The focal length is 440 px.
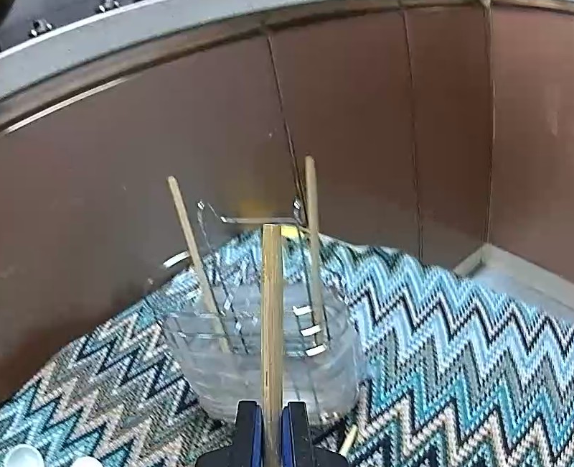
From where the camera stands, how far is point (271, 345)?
0.382 ft

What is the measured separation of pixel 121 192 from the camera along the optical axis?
49.5cm

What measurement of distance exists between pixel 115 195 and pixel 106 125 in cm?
8.5

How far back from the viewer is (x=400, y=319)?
0.428 metres

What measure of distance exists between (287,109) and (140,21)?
245 millimetres

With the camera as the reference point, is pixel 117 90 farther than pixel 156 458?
Yes

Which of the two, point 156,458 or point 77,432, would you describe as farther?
point 77,432

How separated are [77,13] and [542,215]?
119.2 cm

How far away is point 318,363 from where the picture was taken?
295 mm

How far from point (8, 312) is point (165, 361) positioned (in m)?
0.208

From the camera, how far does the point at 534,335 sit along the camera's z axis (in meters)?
0.375

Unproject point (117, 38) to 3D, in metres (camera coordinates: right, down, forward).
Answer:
(-0.180, -0.219, 0.426)

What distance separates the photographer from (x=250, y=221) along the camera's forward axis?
24.64 inches

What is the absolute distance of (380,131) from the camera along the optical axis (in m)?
0.740

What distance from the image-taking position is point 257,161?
1.986 ft

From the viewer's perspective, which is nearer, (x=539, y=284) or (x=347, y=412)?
(x=347, y=412)

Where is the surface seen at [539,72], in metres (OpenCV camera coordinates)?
(0.544, -0.368, 0.806)
